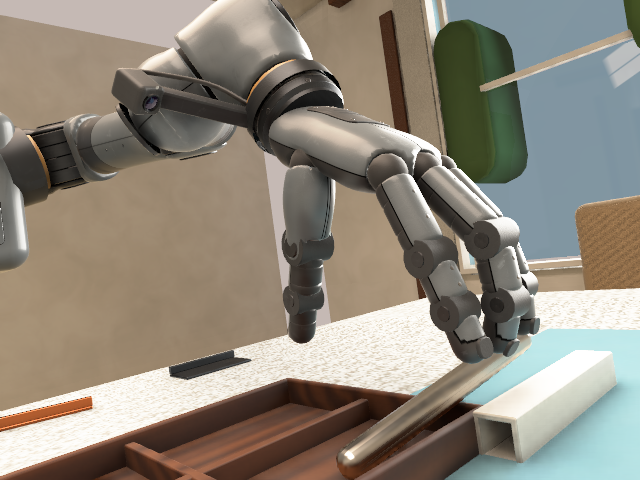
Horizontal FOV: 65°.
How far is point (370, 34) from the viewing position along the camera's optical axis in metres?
3.862

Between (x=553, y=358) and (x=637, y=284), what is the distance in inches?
96.46

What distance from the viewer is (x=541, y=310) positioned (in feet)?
2.073

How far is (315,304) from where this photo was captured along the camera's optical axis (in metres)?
0.299

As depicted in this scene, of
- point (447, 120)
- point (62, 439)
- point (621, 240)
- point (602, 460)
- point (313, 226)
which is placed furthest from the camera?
point (447, 120)

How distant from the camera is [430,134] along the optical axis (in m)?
3.502

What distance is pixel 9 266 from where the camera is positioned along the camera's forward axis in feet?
2.435

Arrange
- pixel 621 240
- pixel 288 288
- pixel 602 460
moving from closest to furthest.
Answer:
pixel 602 460 → pixel 288 288 → pixel 621 240

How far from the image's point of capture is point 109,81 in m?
4.283

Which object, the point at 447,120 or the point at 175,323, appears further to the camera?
the point at 175,323

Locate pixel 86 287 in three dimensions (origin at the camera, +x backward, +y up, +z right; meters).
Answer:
(-3.966, -0.378, -1.856)

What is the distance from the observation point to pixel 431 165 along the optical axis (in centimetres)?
24.1

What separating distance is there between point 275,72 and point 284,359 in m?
0.336

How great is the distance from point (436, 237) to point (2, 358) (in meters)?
4.121

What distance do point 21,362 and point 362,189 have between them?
410.9 centimetres

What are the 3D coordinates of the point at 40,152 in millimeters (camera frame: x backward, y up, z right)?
(-782, 137, -438)

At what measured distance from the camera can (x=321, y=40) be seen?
167.53 inches

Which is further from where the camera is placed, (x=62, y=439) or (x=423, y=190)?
(x=62, y=439)

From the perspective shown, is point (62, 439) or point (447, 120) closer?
point (62, 439)

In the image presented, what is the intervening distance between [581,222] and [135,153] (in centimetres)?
247.9

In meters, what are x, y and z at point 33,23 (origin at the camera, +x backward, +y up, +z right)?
(-3.927, 1.704, -2.255)

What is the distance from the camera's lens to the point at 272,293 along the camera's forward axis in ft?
17.008

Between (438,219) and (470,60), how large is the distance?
1059 millimetres
